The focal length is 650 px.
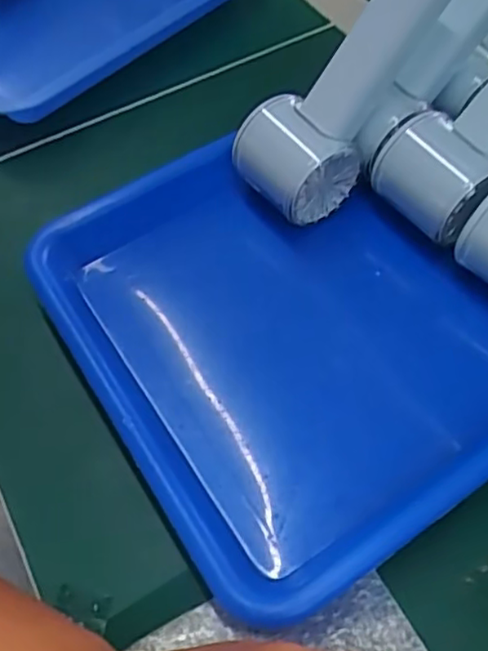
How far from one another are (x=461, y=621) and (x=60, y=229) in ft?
0.932

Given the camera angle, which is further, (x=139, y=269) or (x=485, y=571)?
(x=139, y=269)

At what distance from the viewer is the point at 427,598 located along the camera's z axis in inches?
11.22

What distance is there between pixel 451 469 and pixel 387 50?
226 mm

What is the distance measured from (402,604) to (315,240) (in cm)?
21.4

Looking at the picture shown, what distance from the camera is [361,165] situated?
37.8 centimetres

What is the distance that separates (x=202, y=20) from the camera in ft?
1.675

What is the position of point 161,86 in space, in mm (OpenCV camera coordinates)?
(-61, -175, 476)

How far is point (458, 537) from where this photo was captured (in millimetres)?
302

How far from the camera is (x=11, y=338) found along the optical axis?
378 millimetres

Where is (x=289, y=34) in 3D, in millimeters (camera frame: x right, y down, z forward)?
(35, -227, 503)

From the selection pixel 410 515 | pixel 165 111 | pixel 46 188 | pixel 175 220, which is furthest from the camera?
pixel 165 111

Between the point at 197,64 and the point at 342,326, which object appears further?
the point at 197,64

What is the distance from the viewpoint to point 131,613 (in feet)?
0.955

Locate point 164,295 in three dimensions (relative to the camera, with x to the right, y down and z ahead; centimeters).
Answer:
(-4.9, -1.9, 40.5)

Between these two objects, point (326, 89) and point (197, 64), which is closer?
point (326, 89)

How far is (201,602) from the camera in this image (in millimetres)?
290

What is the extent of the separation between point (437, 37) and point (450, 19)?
1.1 centimetres

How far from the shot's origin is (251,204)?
40.3 cm

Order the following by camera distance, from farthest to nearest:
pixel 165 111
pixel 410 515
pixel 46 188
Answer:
1. pixel 165 111
2. pixel 46 188
3. pixel 410 515

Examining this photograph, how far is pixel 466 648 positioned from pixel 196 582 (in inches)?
4.63

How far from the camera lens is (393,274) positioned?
1.313ft

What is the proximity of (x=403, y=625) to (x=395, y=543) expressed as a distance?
0.115ft
